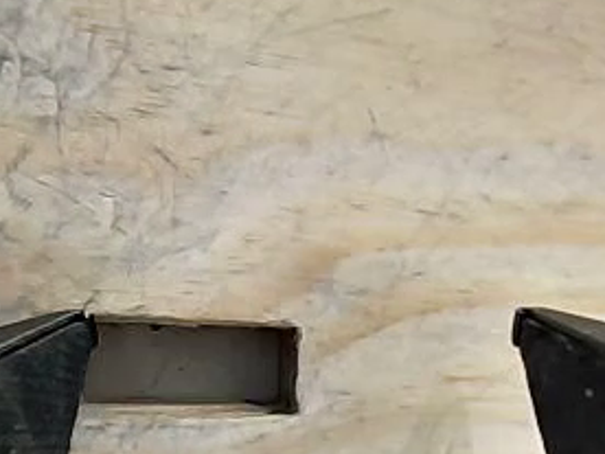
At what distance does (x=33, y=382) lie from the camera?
3.26 inches

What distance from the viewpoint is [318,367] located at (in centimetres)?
11.2

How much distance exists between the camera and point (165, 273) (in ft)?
0.366

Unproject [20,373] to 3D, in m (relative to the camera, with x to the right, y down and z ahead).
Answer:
(-0.034, 0.018, 0.080)

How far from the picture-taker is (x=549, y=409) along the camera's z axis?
9.2cm

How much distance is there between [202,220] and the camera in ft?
0.404

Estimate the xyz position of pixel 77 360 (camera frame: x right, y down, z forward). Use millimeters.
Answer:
(-32, 19, 94)

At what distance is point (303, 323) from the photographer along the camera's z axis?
0.112 meters

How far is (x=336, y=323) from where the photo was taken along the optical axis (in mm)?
117

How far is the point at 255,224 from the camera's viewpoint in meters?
0.123

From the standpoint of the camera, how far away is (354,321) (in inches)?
4.82
